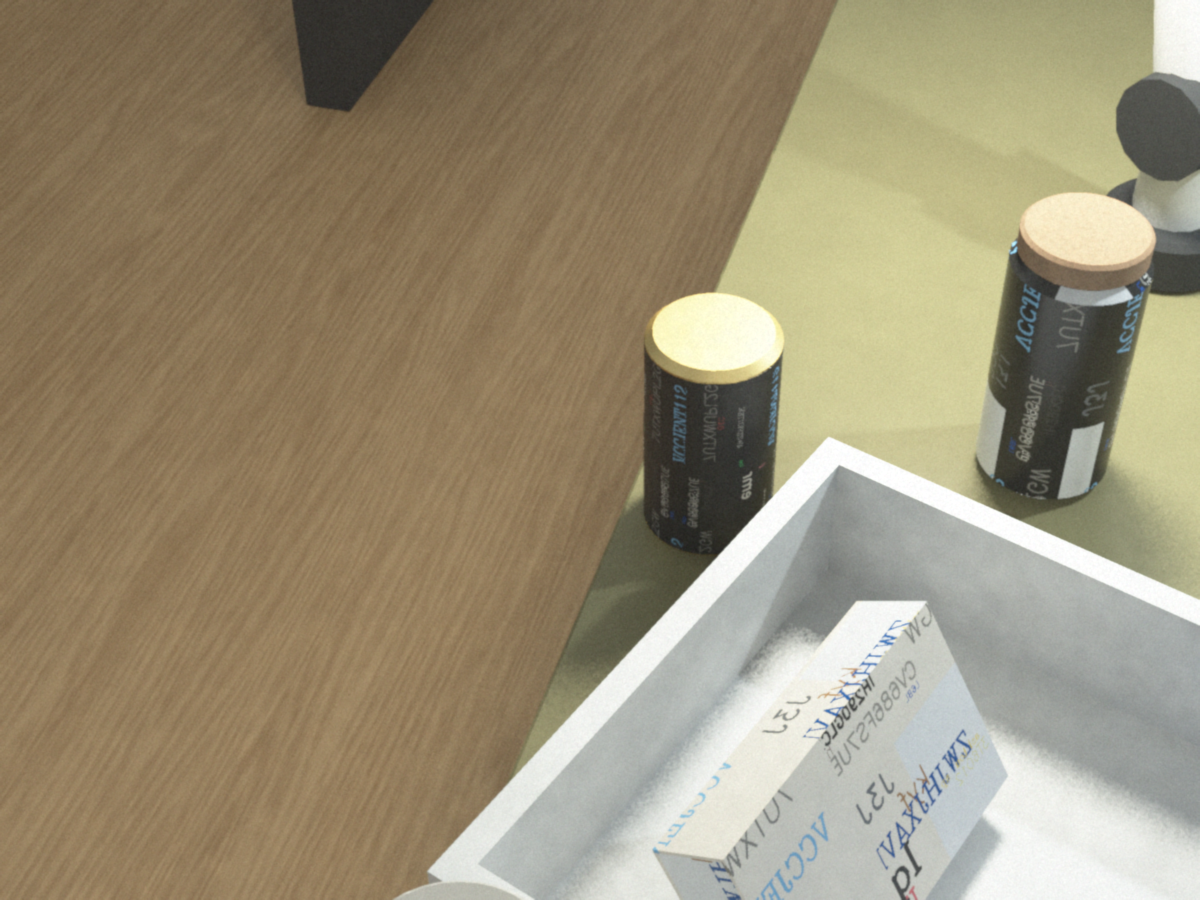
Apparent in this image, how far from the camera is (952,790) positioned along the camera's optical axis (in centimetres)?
74.6

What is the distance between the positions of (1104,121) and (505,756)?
2.802 feet

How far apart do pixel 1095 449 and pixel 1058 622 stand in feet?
0.417

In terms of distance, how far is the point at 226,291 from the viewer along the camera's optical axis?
228.1 cm

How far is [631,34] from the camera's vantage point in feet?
9.018

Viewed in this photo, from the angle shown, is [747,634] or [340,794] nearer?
[747,634]

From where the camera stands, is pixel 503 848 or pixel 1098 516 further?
pixel 1098 516

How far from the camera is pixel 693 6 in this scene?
110.65 inches

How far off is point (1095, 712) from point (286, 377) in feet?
4.842

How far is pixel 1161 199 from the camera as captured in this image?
1036mm

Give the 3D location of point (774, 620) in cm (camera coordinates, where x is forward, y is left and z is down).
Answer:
(85.6, -8.3, 8.1)

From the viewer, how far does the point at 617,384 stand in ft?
7.006

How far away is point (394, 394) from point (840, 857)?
1.490 metres

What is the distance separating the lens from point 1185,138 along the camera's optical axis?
0.990 metres

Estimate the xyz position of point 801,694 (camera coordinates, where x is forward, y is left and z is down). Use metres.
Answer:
(0.723, -0.081, 0.099)

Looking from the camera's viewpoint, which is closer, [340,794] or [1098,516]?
[1098,516]

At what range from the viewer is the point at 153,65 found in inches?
106.29
